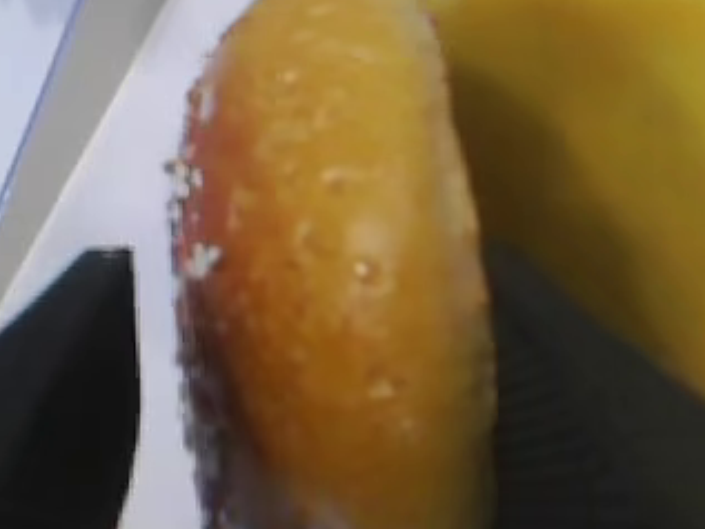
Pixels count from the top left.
The depth at the surface at (494,214) is 15.0 cm.
Looking at the surface at (514,430) and the surface at (96,34), the camera sits closer to the surface at (514,430).
Of the surface at (603,474) and the surface at (483,163), nearest the camera position is the surface at (603,474).
Comparing the surface at (601,447) and the surface at (350,472), the smaller distance from the camera belongs to the surface at (601,447).
